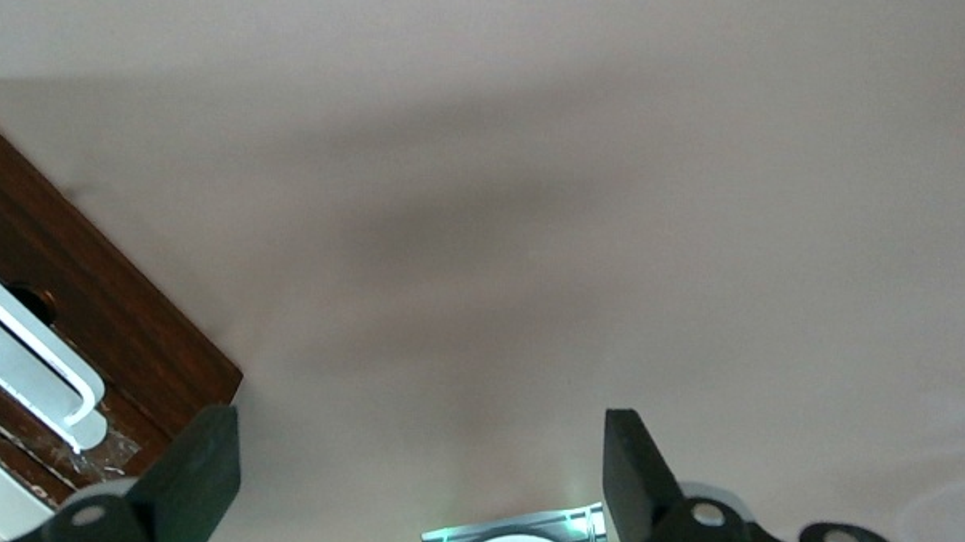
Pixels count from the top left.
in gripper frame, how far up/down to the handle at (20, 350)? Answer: 91 mm down
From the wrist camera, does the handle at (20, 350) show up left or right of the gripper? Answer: left
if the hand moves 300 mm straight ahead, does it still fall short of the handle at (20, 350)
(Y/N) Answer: N
